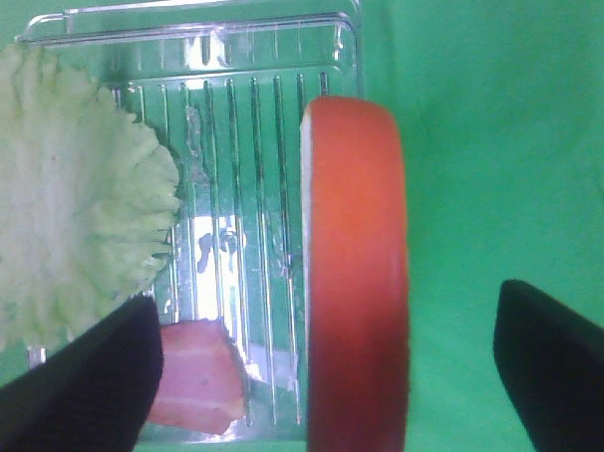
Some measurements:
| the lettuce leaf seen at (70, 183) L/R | left |
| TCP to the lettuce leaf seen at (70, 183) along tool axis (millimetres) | 94 |
